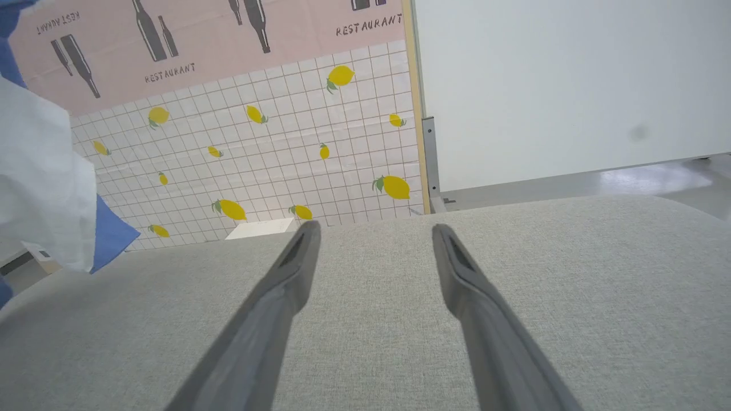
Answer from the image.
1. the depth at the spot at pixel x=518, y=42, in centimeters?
about 85.7 cm
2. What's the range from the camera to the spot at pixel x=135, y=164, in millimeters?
about 963 mm
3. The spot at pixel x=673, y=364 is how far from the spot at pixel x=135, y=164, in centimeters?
about 130.2 cm
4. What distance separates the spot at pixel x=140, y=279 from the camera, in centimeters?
about 39.2 cm
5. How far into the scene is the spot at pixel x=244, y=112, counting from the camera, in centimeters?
about 85.0 cm
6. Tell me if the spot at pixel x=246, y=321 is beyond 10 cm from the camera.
nope
